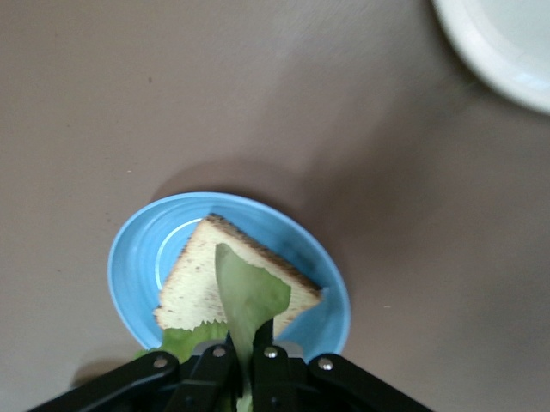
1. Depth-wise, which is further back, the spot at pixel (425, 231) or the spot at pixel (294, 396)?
the spot at pixel (425, 231)
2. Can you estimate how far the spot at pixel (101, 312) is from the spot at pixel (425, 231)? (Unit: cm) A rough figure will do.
approx 32 cm
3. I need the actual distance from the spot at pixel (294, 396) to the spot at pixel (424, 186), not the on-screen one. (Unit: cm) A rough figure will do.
17 cm or so.
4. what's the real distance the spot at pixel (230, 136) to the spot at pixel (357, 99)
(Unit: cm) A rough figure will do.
Around 9 cm.
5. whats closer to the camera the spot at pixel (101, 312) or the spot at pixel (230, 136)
It's the spot at pixel (230, 136).
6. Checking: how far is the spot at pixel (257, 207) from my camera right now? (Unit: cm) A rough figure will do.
It's roughly 23 cm from the lens.
